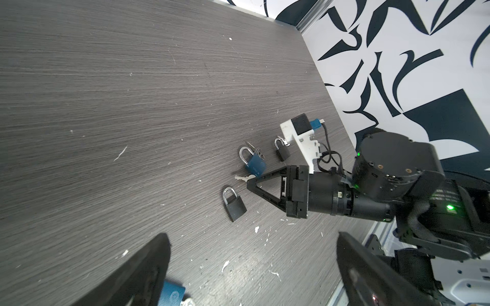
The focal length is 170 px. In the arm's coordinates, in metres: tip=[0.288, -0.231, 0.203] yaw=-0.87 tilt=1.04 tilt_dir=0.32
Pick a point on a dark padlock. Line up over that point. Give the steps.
Dark padlock: at (235, 207)
Going straight down, the gripper lands at: (175, 241)
Offset right in the image ~ 0.087 m
Offset up in the image ~ 0.047 m
Image right, in the arm's axes = (cos(yaw), sin(yaw)) = (cos(-0.87), sin(-0.87)) = (0.645, -0.764)
Image up, in the arm's axes = (-sin(yaw), cos(yaw)) = (0.764, 0.645)
Move = offset right * image right + offset up * image up = 0.087 * (0.645, -0.764) + 0.047 * (0.764, 0.645) = (0.092, -0.036) m
Goal = tip + move = (0.288, -0.231) + (0.092, -0.036) = (0.380, -0.267) m
Distance to move = sqrt(0.092**2 + (-0.036)**2) = 0.099 m
Lined up before the move (within 0.02 m)? 0.099 >= 0.02, so no
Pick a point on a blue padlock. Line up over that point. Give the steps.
Blue padlock: at (256, 165)
Going straight down, the gripper lands at: (175, 241)
Offset right in the image ~ 0.127 m
Offset up in the image ~ 0.126 m
Image right, in the arm's axes = (cos(yaw), sin(yaw)) = (cos(-0.87), sin(-0.87)) = (0.645, -0.764)
Image up, in the arm's axes = (-sin(yaw), cos(yaw)) = (0.764, 0.645)
Move = offset right * image right + offset up * image up = 0.127 * (0.645, -0.764) + 0.126 * (0.764, 0.645) = (0.178, -0.016) m
Goal = tip + move = (0.288, -0.231) + (0.178, -0.016) = (0.466, -0.247) m
Distance to move = sqrt(0.178**2 + (-0.016)**2) = 0.179 m
Lined up before the move (within 0.02 m)? 0.179 >= 0.02, so no
